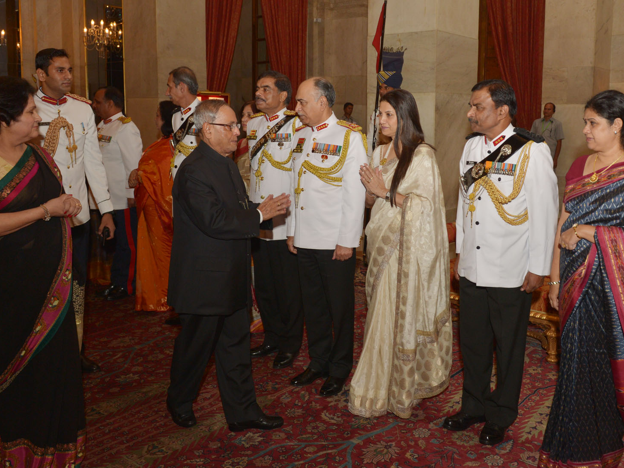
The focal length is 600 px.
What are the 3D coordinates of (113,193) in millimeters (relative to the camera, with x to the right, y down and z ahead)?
(-1897, -389, 5741)

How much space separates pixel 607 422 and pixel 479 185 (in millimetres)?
1255

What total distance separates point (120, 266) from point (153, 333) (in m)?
1.28

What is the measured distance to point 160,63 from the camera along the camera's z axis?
6.70 m

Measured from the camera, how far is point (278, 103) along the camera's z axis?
4.29m

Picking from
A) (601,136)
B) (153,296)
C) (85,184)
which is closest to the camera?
(601,136)

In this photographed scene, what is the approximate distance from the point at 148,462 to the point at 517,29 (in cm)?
776

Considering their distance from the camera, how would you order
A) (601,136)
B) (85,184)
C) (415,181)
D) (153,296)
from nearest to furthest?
(601,136)
(415,181)
(85,184)
(153,296)

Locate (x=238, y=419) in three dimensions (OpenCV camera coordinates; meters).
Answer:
(-0.39, 0.99, 3.20)

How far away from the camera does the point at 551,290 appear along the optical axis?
297cm

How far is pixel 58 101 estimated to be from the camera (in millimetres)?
3860

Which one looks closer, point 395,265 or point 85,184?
point 395,265

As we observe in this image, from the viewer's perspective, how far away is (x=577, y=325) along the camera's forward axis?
8.85 ft

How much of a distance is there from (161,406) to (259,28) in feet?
32.2

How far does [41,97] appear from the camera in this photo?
3.82 m

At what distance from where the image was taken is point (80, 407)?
2.71 m

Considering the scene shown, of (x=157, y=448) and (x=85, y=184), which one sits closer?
(x=157, y=448)

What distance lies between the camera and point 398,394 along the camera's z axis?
3335 millimetres

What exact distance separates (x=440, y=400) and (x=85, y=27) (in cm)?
819

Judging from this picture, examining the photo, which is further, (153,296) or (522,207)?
(153,296)

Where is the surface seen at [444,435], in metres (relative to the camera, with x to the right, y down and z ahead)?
(0.71, 1.08, 3.22)

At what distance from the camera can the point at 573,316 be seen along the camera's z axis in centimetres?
270

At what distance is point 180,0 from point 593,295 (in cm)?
572
